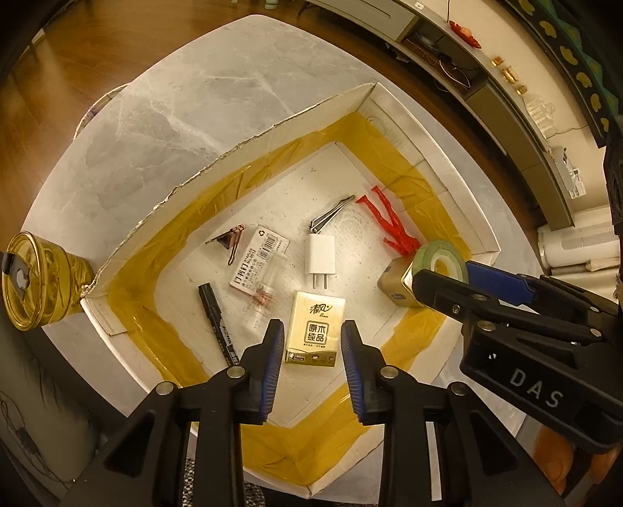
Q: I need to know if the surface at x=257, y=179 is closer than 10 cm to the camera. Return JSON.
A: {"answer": false}
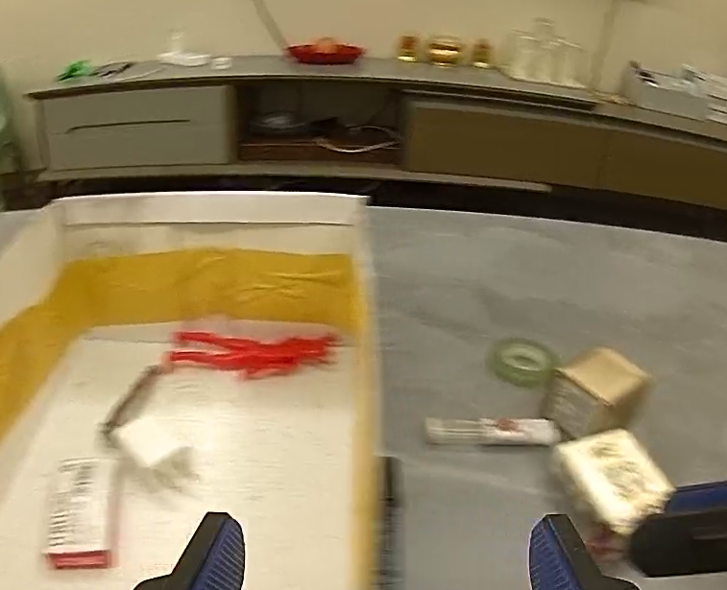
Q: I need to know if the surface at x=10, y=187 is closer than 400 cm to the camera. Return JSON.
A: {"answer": true}
